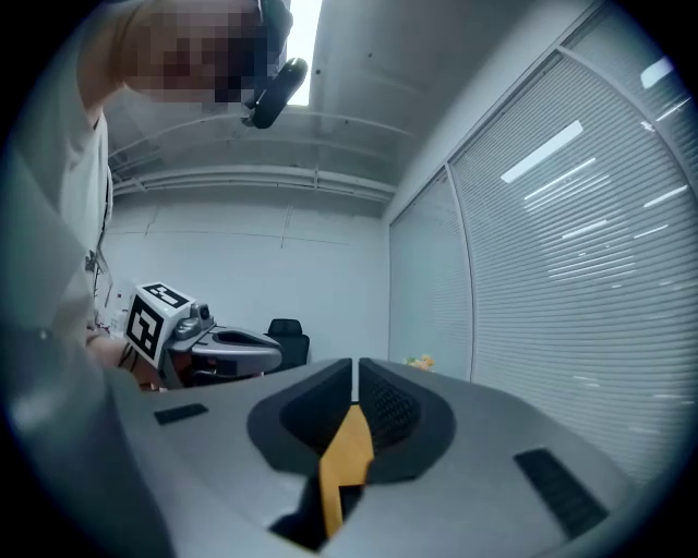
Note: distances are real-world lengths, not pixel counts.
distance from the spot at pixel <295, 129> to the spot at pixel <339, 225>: 1.5 m
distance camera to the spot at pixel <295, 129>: 1.7 m
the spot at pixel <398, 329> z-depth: 1.6 m
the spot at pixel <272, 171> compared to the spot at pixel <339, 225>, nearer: the spot at pixel <272, 171>
